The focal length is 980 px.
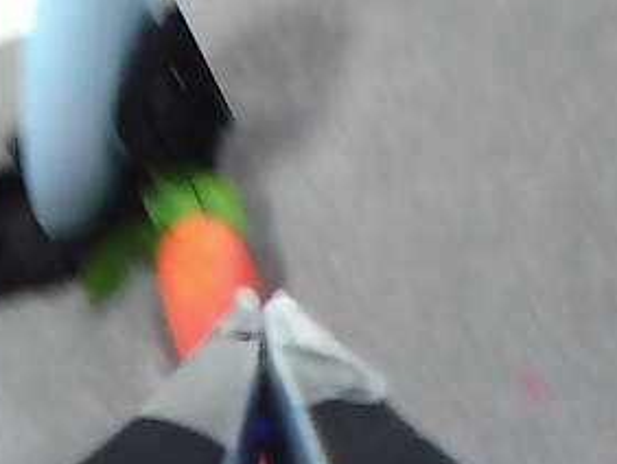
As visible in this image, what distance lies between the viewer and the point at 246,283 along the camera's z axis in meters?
0.39

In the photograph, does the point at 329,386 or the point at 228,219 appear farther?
the point at 228,219

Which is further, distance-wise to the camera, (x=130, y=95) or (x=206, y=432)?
(x=130, y=95)

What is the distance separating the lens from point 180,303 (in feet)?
1.26

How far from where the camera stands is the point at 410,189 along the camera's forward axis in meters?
0.45

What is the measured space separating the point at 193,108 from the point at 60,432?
0.19 m

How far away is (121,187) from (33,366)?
0.295 feet

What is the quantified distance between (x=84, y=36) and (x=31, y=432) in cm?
16.5

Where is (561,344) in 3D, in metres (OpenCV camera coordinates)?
(0.085, 0.038, 0.344)

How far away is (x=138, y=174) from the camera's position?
18.08 inches

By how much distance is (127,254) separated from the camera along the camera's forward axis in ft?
1.53

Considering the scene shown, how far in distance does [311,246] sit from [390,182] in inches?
1.93

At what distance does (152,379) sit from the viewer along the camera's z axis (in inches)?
16.17

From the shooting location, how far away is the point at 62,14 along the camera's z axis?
38.0 cm

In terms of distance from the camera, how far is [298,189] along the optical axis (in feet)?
1.58

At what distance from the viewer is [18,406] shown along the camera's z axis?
1.410 ft

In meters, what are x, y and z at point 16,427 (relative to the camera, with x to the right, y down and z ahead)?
(-0.123, 0.082, 0.420)

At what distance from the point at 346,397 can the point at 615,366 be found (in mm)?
245

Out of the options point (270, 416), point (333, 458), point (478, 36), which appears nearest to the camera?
point (333, 458)

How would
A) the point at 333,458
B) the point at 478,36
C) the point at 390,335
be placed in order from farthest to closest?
the point at 478,36
the point at 390,335
the point at 333,458

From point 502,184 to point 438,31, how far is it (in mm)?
161

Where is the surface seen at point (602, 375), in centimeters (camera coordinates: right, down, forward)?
(9.4, 4.5, 32.8)
